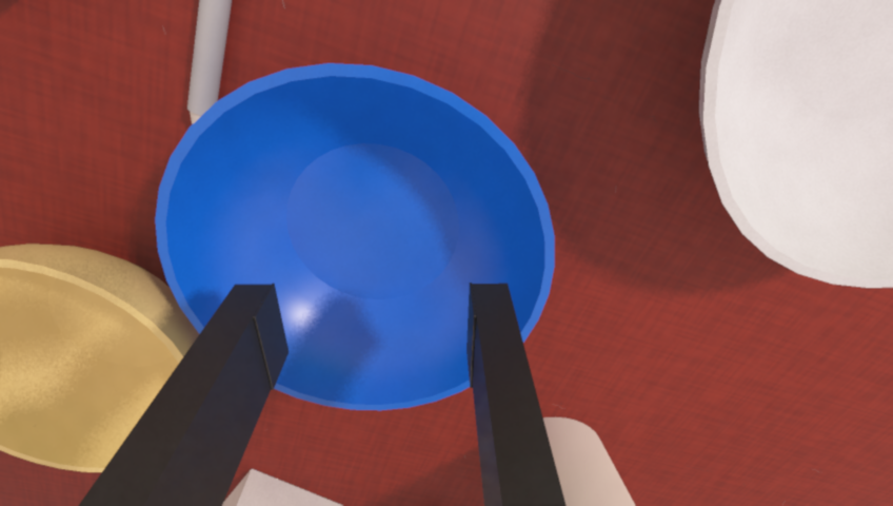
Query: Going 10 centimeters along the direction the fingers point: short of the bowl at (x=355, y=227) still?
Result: no
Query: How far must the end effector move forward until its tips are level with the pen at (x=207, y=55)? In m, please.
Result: 0.052 meters
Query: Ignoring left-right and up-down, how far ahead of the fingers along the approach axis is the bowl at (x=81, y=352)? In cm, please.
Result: 5.5 centimeters
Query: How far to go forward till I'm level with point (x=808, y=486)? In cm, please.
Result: 5.6 centimeters
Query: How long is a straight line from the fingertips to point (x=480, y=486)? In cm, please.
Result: 18.0 centimeters
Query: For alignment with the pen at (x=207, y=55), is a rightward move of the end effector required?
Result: no
